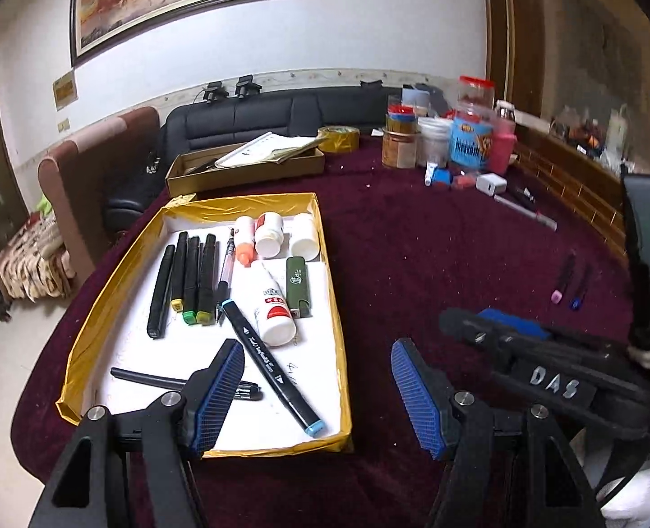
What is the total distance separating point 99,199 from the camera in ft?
3.364

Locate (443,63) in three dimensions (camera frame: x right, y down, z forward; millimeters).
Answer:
(807, -1352, 1391)

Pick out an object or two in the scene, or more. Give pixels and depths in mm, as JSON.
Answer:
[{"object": "green lighter", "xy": [297, 285], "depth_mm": 265}, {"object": "black pen", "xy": [159, 380], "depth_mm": 180}, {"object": "white charger", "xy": [490, 184], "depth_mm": 466}, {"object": "gold tray", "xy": [338, 335], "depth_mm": 184}, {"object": "blue cap", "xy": [315, 428], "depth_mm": 159}, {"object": "white glue bottle", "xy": [272, 306], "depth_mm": 220}]

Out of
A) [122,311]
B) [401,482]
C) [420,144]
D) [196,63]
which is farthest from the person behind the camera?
[196,63]

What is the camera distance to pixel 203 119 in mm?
1359

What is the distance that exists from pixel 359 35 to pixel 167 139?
1.350 meters

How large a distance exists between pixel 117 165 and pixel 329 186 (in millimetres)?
1365

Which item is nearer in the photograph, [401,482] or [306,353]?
[401,482]

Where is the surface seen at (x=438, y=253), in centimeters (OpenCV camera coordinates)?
(14.3, -1.4, 32.9)

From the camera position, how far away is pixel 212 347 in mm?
218

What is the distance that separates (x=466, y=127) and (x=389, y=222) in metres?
0.326

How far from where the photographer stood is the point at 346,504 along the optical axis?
123mm

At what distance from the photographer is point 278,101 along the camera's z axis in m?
1.384

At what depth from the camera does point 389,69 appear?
1.440 m

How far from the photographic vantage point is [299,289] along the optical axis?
26.1 centimetres

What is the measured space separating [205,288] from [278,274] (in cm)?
8.0

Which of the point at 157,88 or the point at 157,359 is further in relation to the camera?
the point at 157,88

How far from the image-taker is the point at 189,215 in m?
0.361
